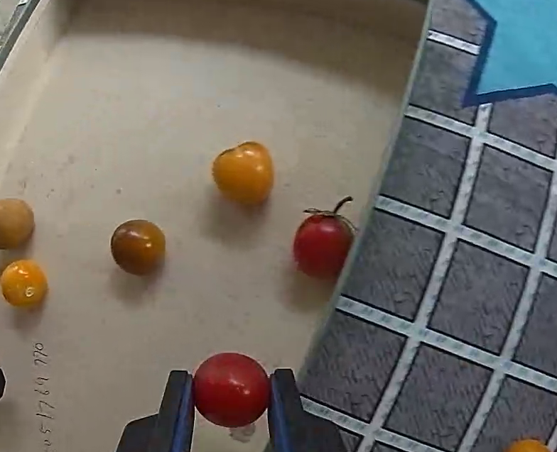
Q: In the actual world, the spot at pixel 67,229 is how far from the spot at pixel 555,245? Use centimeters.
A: My estimate is 22.5 cm.
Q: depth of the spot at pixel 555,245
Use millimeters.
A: Maybe 156 mm.
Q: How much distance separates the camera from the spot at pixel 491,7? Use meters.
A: It's 0.180 m away.
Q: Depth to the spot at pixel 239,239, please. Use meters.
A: It's roughly 0.181 m from the lens.
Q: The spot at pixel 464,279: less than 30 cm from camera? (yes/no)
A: Yes
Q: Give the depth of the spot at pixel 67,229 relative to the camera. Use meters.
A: Approximately 0.200 m.
